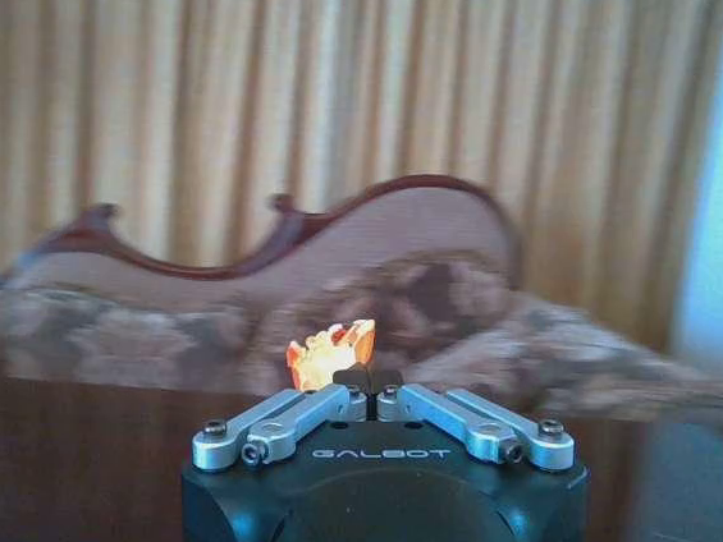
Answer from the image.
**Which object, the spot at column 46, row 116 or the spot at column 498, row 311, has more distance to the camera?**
the spot at column 46, row 116

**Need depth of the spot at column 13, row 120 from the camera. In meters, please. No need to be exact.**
2.0 m

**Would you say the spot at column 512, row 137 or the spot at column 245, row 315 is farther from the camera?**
the spot at column 512, row 137

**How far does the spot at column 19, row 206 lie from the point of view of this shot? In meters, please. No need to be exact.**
2.0 m

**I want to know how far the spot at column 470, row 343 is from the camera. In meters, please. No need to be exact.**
1.3 m

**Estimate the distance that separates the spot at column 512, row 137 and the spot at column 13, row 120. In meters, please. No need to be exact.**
2.1 m

